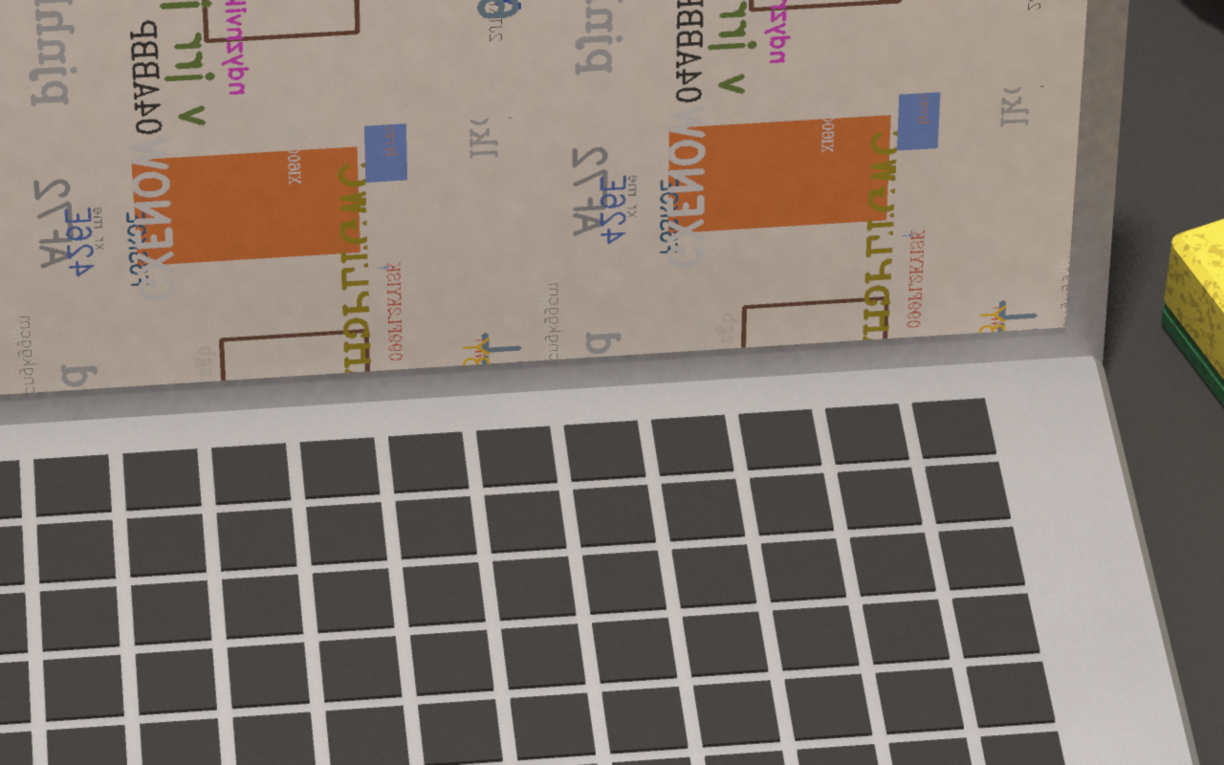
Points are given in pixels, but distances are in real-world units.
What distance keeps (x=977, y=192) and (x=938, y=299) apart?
1.13 inches

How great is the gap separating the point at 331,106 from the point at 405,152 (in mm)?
20

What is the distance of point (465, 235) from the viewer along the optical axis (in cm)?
112.8

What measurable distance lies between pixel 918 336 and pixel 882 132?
0.055 m

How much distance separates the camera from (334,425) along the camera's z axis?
3.763 ft

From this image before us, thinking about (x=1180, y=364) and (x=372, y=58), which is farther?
(x=1180, y=364)

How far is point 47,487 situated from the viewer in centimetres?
113.1

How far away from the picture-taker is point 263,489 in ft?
3.714

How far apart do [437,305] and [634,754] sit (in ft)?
0.377

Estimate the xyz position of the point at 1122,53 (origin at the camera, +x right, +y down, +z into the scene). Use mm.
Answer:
(107, -69, 1120)

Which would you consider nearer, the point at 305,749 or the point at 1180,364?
the point at 305,749

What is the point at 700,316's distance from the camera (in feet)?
3.765

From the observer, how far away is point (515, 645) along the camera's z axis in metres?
1.103

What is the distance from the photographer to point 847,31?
1.108 m

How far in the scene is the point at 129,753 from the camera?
108.2 centimetres

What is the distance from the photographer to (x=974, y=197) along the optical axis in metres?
1.137

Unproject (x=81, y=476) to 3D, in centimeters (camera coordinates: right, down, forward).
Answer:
(-11.3, 2.0, 113.3)

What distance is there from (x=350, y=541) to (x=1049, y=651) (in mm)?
149

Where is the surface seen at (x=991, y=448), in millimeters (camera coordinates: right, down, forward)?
(82, 14, 1145)

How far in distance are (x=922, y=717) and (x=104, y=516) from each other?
17.9 centimetres
